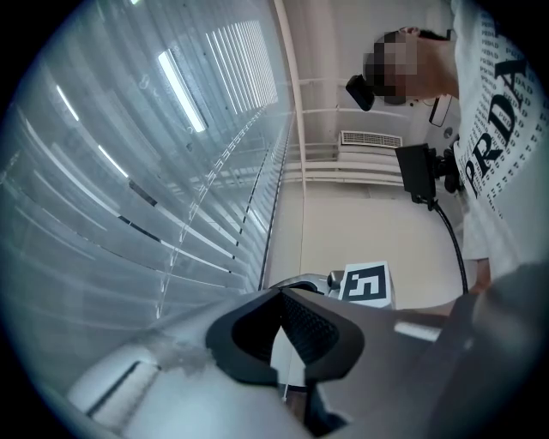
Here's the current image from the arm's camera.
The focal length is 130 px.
> From the camera's point of view, is the point at (394, 189) or the point at (334, 111) farther away?
The point at (394, 189)
> What's farther from the viewpoint: the point at (351, 254) or the point at (310, 211)?
The point at (310, 211)
> the depth at the point at (356, 166)?
5 ft
> What distance separates the point at (338, 118) from the camera?
5 ft
> At what distance from the camera does the point at (383, 143) appear?
4 ft
